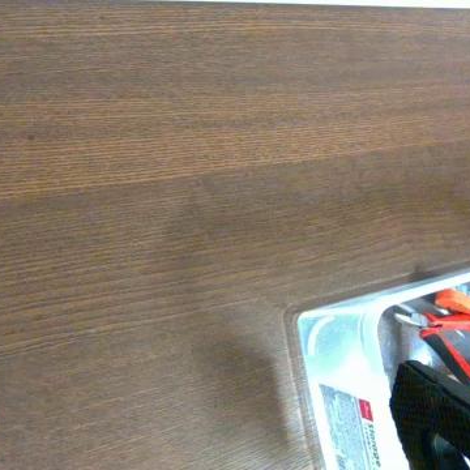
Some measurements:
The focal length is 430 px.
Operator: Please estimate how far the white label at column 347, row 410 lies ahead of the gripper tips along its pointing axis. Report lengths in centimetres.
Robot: Roughly 13.0 centimetres ahead of the tips.
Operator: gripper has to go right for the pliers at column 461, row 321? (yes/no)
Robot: Yes
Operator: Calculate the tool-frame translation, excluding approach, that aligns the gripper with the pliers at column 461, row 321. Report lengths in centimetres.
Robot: Move the gripper 23.5 centimetres right and 15.9 centimetres down.
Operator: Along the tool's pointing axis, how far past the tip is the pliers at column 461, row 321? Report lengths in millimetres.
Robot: 230 millimetres or so.
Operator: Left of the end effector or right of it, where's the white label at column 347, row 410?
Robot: Right!
